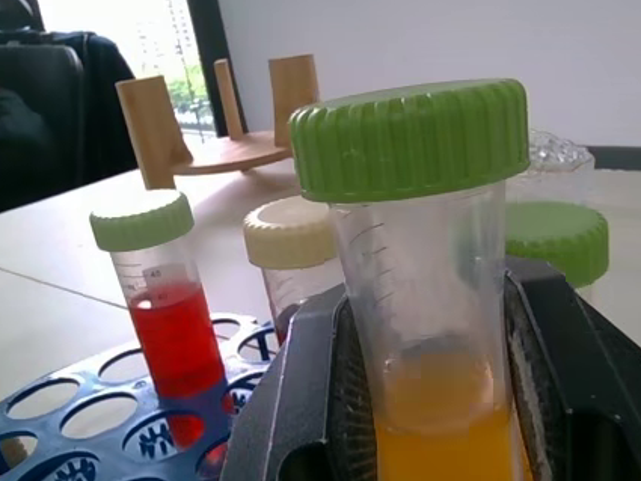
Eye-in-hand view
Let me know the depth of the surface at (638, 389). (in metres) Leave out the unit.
0.06

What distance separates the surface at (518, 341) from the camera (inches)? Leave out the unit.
3

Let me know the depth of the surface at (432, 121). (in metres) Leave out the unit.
0.07

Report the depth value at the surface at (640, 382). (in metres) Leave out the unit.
0.06

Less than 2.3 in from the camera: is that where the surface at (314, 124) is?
no

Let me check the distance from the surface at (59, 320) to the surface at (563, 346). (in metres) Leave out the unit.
0.40

